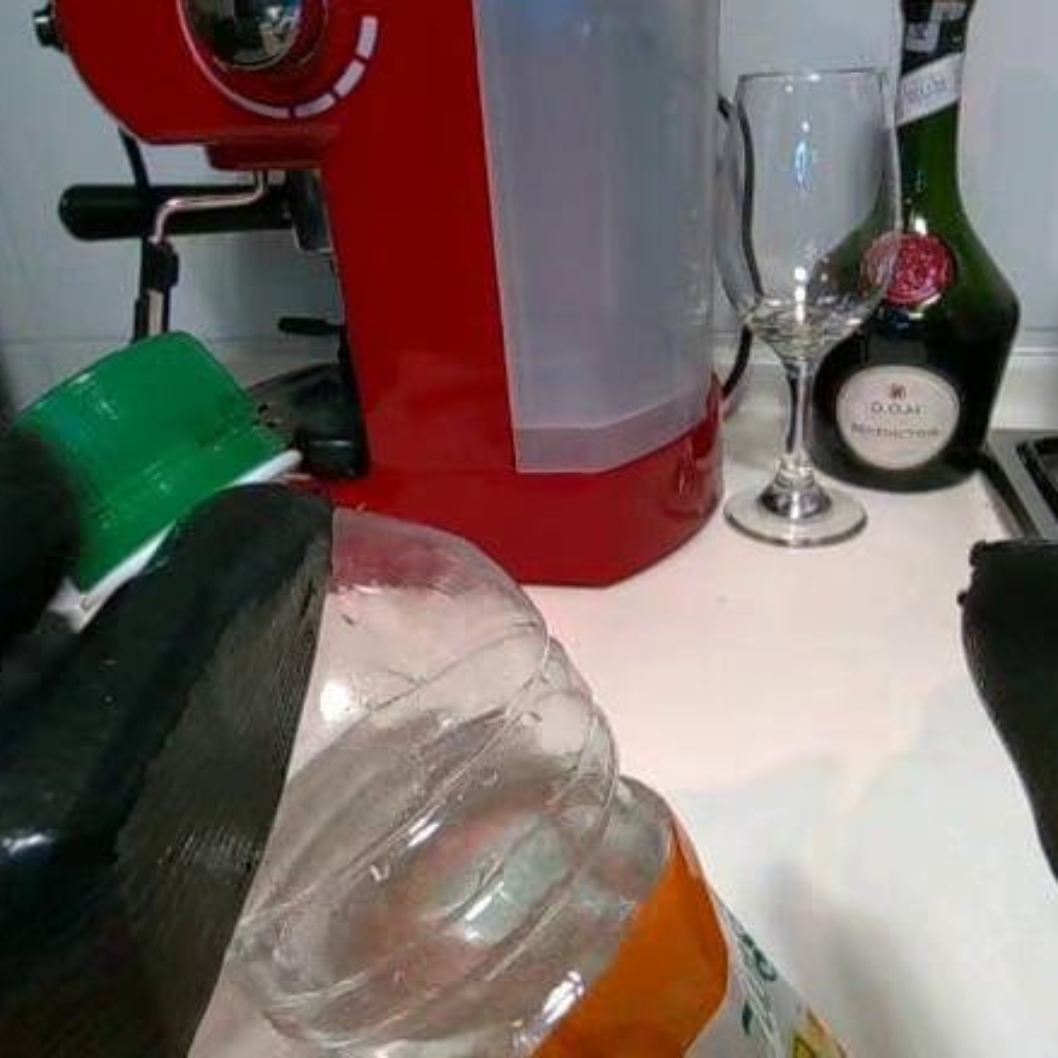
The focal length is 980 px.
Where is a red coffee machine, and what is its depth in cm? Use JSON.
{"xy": [488, 71], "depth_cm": 33.9}
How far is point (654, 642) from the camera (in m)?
0.372
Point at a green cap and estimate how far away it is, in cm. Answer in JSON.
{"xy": [150, 430], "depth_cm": 9.8}
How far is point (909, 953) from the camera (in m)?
0.234
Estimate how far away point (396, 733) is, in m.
0.105
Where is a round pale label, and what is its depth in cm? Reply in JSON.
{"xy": [900, 413], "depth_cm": 45.2}
